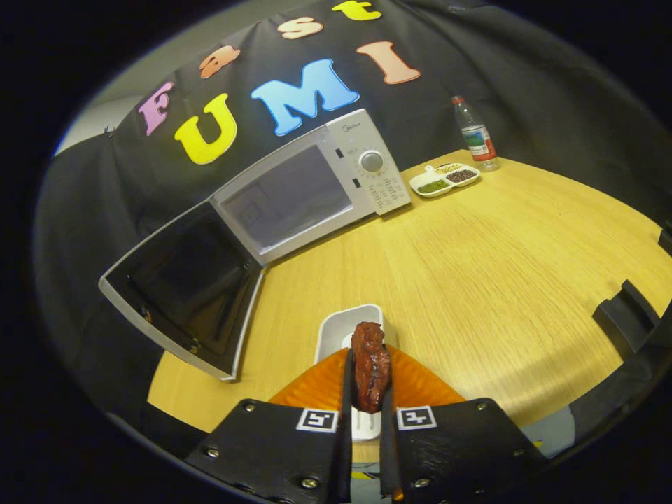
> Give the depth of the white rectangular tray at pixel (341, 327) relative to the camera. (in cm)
22.9 centimeters.
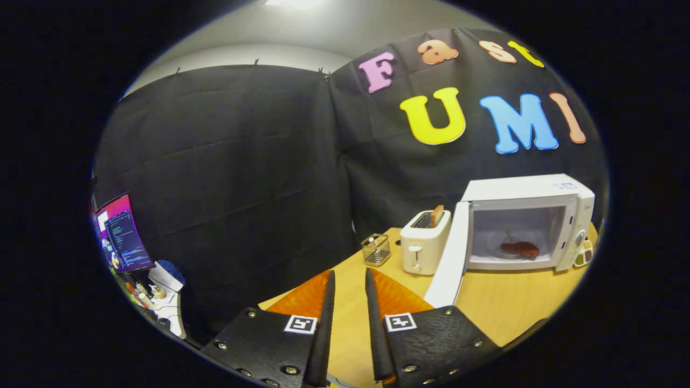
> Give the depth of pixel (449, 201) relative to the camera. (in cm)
72.2 centimeters.
